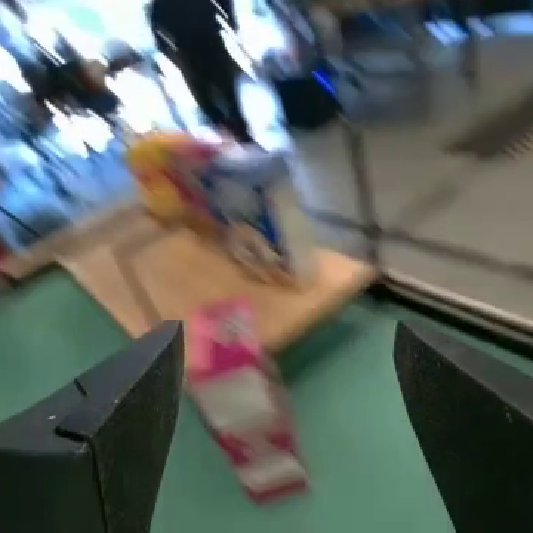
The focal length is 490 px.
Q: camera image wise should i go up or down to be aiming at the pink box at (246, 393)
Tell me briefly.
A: It's down.
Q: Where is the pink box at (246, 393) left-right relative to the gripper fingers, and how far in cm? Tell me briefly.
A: It's 1.7 cm left.
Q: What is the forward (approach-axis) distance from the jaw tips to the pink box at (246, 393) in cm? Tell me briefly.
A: Approx. 13.0 cm.
